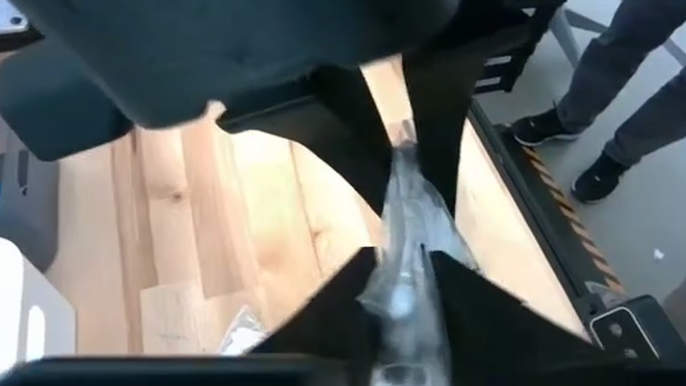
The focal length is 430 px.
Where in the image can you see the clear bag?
(402, 261)

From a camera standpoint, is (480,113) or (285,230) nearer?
(285,230)

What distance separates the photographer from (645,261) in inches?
48.05

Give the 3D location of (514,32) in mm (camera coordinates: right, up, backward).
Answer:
(38, 36, -93)

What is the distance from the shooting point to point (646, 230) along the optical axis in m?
1.278

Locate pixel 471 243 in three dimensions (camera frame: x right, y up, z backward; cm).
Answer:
(10.9, -4.3, -35.9)

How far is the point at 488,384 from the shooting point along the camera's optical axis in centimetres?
6.7

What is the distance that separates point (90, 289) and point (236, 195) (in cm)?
12.6

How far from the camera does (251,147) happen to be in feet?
1.299

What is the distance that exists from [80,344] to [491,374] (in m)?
0.319

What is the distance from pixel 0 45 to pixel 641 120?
1436mm

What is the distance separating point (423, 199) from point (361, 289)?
51 mm

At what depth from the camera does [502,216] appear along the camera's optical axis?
0.374 metres

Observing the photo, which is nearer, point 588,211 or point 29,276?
point 29,276

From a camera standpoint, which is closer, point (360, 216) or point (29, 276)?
point (29, 276)

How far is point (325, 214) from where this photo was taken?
0.365 metres

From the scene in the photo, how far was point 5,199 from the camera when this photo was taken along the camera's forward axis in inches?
10.58

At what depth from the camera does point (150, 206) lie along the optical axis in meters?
0.359
